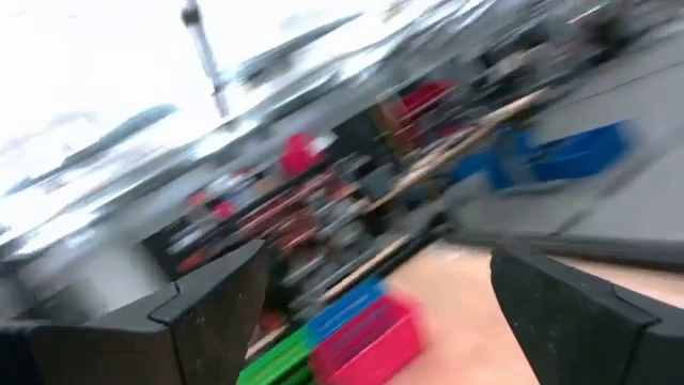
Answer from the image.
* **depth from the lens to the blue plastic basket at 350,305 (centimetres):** 60.2
